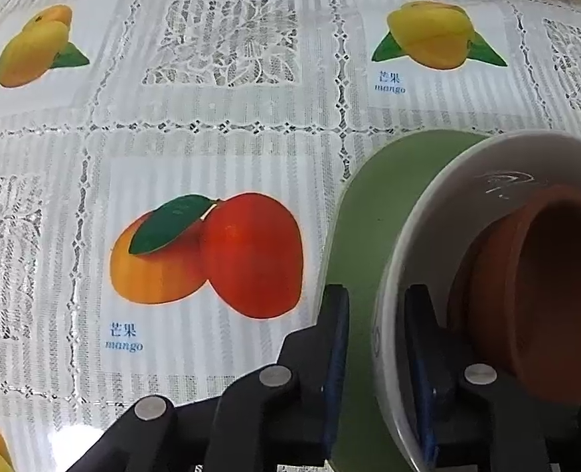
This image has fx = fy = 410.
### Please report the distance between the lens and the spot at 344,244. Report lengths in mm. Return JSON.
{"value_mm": 121}

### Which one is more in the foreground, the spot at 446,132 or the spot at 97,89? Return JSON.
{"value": "spot at 446,132"}

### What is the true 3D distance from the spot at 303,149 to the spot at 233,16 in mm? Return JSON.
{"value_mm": 98}

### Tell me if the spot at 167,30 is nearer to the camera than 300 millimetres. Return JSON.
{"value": true}

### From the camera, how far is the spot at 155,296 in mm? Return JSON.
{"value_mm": 162}

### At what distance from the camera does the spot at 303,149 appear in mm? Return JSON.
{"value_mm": 184}

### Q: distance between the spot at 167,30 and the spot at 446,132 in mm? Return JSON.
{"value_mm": 166}

